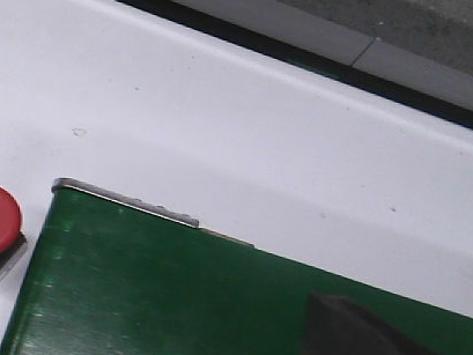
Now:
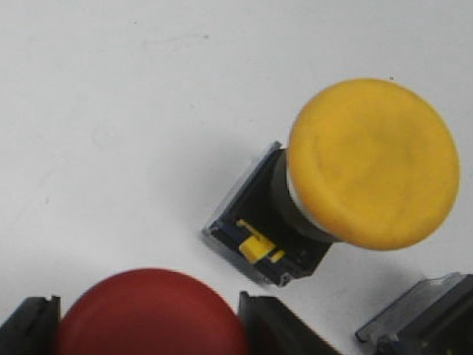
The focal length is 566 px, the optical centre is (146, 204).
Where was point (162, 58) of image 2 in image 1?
out of view
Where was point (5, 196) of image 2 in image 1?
out of view
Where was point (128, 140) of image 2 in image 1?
out of view
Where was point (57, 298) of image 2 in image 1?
out of view
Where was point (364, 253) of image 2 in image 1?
out of view
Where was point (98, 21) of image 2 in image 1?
out of view
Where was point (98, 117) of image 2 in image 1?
out of view
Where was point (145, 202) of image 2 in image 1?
out of view
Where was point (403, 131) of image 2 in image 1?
out of view
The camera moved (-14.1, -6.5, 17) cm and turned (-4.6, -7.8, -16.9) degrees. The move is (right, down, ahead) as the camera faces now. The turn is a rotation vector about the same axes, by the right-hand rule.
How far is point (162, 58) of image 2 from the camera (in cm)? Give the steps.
Match in image 1: out of view, so can't triangulate
Estimated depth ≈ 20.3 cm
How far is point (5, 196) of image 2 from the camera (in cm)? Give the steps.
Match in image 1: out of view, so can't triangulate
Estimated depth ≈ 18.3 cm
